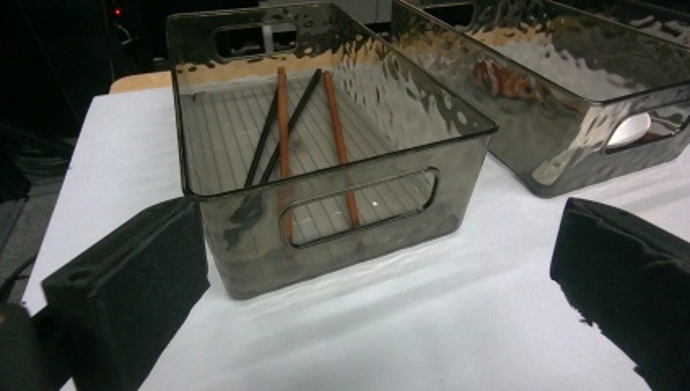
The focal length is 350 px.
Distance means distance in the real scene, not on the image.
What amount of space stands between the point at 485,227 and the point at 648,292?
18.0cm

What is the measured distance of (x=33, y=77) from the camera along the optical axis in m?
1.099

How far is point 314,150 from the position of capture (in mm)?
292

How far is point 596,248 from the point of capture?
0.228ft

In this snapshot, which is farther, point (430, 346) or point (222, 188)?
point (222, 188)

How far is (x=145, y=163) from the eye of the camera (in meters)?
0.282

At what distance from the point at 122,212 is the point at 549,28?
0.437 meters

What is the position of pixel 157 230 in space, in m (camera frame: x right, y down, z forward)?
(-0.036, 0.007, 0.068)

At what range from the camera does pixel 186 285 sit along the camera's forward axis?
78mm

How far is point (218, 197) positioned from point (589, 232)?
0.123 metres

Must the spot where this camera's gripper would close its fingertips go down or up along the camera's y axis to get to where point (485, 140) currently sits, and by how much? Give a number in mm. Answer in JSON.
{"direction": "up", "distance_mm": 36}

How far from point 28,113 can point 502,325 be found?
5.011 ft

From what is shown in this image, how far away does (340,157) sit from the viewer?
0.280 meters

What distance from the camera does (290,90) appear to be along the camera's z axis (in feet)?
1.203

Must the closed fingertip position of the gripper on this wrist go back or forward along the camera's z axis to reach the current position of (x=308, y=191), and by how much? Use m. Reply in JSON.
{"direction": "forward", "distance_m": 0.042}

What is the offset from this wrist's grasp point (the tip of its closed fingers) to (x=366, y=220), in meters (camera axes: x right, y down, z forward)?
(0.005, 0.009, 0.123)

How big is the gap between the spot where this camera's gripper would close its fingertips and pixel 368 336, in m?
0.091

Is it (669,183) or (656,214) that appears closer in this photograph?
(656,214)

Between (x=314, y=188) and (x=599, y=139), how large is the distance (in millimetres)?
195

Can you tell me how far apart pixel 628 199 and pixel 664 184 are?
4.2 centimetres

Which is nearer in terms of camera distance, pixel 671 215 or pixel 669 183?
pixel 671 215

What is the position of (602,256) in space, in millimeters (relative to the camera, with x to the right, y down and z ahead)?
(50, 12, 68)

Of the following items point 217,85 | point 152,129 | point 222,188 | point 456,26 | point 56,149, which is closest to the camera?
point 222,188

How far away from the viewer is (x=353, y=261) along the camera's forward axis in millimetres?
207

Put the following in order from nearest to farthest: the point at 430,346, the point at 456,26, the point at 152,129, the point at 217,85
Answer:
the point at 430,346 < the point at 152,129 < the point at 217,85 < the point at 456,26

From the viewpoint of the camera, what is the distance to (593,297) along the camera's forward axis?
0.235 ft

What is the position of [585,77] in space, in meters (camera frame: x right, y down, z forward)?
(0.241, -0.119, 0.352)
